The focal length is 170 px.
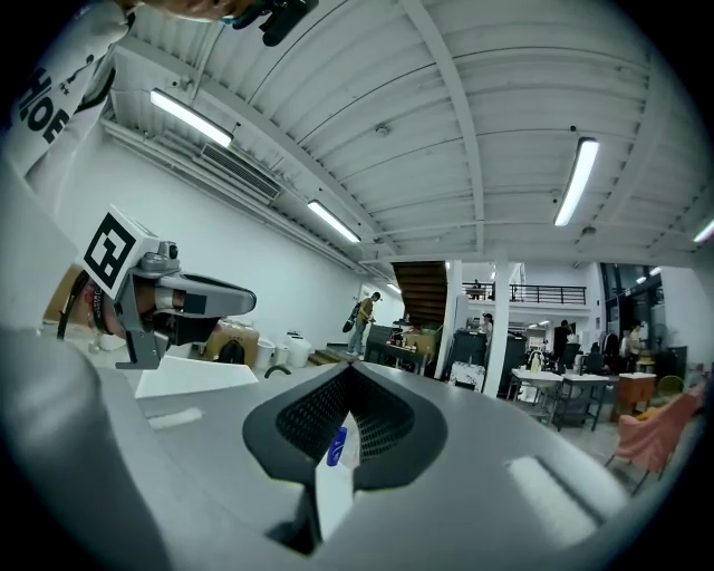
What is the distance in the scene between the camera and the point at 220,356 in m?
1.562

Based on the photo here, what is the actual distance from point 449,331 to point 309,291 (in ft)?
9.650

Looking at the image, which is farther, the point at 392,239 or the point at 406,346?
the point at 392,239

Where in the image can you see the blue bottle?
[336,446]

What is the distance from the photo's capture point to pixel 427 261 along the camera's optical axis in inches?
141.86

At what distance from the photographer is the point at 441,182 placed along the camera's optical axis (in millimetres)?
1679

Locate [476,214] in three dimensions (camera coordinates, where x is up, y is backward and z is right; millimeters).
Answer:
(846, -1783, 1504)

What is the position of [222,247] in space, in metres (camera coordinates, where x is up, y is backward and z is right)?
(0.561, -2.271, -2.151)

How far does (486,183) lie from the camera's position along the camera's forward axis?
1456mm

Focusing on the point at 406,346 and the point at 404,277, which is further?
the point at 404,277

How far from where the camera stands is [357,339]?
366.0 centimetres

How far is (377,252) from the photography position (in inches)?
153.69

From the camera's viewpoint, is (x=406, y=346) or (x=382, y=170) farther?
(x=406, y=346)

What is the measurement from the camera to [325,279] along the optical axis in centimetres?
395.2

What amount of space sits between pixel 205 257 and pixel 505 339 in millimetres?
4708

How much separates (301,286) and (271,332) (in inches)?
44.38

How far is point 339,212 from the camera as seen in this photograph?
273.1 cm

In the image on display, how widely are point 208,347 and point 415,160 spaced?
327.9 cm
